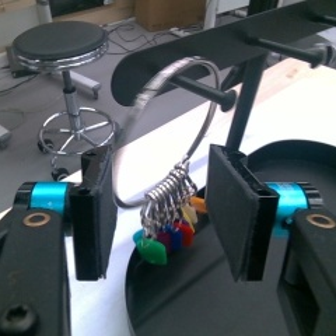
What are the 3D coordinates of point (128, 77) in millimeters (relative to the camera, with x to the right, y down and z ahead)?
(-18, -40, 132)

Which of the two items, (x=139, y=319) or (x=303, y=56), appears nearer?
(x=303, y=56)

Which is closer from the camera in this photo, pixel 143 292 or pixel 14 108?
pixel 143 292

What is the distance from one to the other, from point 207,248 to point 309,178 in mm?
156

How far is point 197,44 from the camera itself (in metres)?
0.149

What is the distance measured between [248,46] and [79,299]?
0.733ft

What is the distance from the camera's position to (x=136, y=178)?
368 millimetres

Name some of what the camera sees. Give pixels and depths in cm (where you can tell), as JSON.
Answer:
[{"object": "black rack", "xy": [258, 35], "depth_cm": 17.7}, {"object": "key ring", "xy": [167, 119]}]

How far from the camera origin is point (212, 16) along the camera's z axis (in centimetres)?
203.1

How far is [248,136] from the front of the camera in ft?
1.360

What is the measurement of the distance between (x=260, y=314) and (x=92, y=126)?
1.216 m

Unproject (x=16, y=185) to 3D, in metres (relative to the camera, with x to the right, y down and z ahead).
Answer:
(-0.616, 0.071, 1.171)

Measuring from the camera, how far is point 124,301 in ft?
0.807

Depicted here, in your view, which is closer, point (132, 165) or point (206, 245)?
point (206, 245)

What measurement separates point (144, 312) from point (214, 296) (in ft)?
0.195

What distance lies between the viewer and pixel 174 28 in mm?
2444

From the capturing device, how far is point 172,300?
9.78 inches

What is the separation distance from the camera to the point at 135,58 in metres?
0.130
